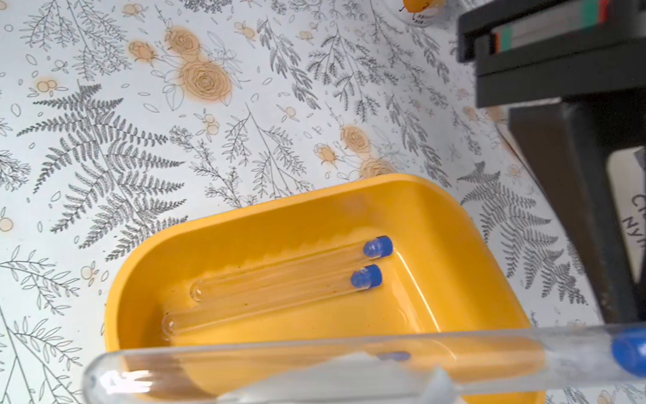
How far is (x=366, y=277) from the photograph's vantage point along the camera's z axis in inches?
11.83

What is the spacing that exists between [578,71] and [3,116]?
0.310 metres

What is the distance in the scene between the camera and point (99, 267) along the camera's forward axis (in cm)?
23.1

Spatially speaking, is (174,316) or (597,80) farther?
(174,316)

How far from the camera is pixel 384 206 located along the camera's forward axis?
30.7cm

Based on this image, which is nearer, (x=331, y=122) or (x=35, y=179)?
(x=35, y=179)

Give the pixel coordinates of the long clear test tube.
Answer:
[360,366]

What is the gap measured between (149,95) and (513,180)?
1.206 feet

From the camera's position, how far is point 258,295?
0.267m

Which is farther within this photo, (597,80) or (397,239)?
(397,239)

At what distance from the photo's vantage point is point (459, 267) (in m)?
0.305

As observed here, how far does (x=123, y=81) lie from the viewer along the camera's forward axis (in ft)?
0.995

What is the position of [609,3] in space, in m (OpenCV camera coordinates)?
(0.061, -0.039, 0.104)

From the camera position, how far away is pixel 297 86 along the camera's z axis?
38.6 centimetres

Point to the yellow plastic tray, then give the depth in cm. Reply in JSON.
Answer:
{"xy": [296, 202], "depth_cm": 23.8}

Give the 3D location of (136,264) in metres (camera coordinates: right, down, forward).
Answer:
(-0.090, 0.028, 0.179)

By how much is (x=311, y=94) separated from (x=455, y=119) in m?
0.166

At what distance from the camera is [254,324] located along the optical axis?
258 millimetres

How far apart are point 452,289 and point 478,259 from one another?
3.1cm
